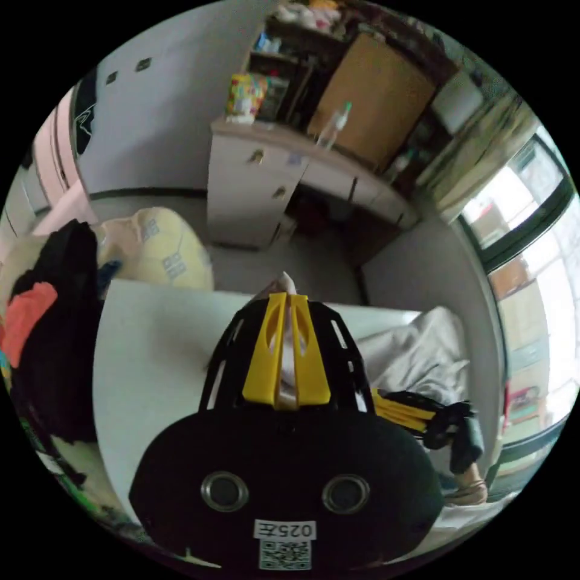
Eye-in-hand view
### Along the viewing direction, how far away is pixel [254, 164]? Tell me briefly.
Looking through the camera, pixel [254, 164] is about 23.8 inches away.

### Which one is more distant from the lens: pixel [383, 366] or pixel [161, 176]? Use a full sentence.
Checking pixel [383, 366] against pixel [161, 176], the farther from the camera turns out to be pixel [161, 176].

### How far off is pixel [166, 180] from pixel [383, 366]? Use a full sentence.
The segment joining pixel [383, 366] and pixel [166, 180] has a length of 65.2 inches.

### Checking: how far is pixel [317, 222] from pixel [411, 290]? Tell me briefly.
Between pixel [317, 222] and pixel [411, 290], the distance is 35.6 inches.

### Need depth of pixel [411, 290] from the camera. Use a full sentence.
The estimated depth of pixel [411, 290] from the camera is 40.9 inches.

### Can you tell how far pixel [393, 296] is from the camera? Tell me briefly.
The photo places pixel [393, 296] at a depth of 47.2 inches.

